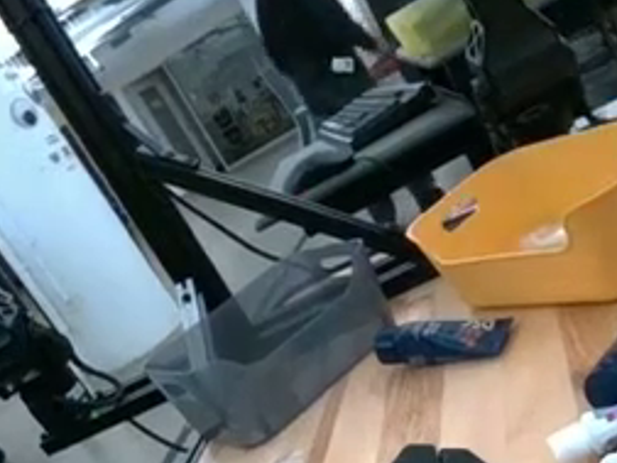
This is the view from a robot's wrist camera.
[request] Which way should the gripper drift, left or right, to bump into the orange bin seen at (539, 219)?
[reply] right
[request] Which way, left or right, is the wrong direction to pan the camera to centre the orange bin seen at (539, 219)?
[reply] left
